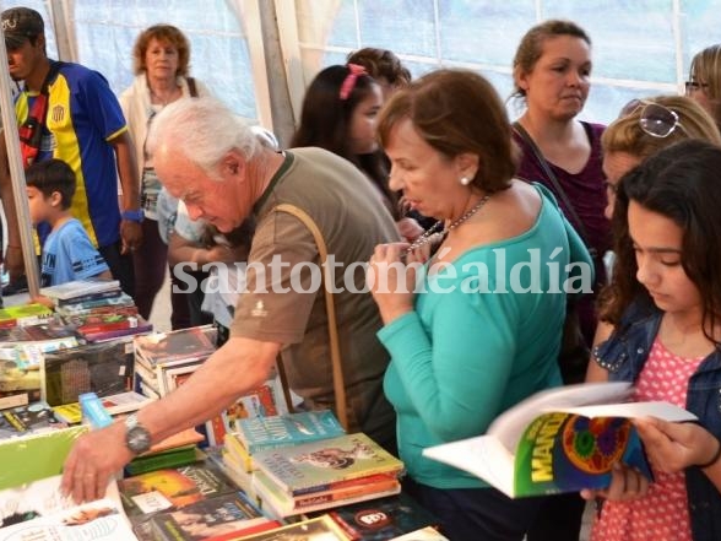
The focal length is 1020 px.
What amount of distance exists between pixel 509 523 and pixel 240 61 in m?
5.99

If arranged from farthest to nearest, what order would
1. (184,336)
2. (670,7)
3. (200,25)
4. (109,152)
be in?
1. (200,25)
2. (109,152)
3. (670,7)
4. (184,336)

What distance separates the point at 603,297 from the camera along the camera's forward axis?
197 centimetres

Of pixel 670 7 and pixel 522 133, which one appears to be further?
pixel 670 7

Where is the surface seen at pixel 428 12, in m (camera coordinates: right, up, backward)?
(0.37, 1.42, -5.63)

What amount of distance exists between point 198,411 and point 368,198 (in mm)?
613

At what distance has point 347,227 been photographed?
87.1 inches

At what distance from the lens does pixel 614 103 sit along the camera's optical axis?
450 centimetres

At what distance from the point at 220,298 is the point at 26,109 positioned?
1450mm

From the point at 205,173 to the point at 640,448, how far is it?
40.5 inches

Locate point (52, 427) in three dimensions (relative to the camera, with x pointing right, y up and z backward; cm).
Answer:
(-74, -38, -249)

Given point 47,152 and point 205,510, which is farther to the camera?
point 47,152

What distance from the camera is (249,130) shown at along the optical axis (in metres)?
2.21

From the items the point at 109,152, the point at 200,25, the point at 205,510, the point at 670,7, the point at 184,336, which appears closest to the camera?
the point at 205,510

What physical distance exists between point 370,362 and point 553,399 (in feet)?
2.82

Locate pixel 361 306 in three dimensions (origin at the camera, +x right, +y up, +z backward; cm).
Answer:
(0, -8, -228)

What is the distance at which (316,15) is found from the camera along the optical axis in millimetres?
6805

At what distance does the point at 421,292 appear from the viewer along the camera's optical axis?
1963 mm

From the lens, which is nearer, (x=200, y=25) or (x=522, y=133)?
(x=522, y=133)

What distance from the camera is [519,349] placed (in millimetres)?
1987

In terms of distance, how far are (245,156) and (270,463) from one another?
64 centimetres

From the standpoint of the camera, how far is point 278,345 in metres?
2.10

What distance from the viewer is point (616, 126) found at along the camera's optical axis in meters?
2.28
